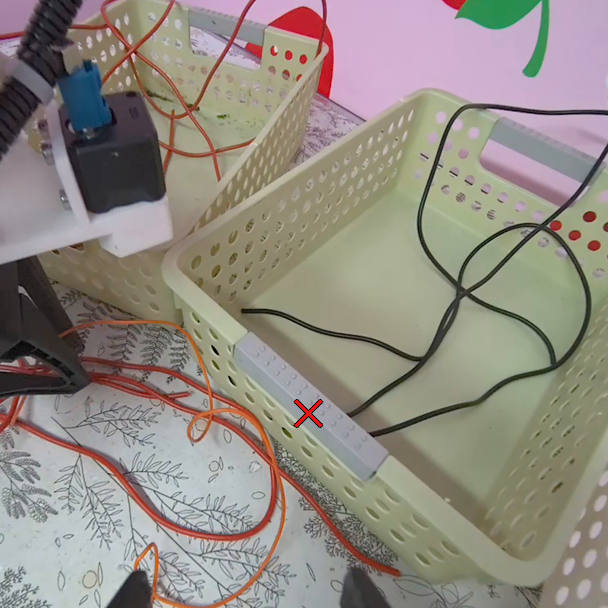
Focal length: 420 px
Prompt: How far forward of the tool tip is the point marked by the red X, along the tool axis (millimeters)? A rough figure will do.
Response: 88

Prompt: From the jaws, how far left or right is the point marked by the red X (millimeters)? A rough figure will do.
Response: 28 right

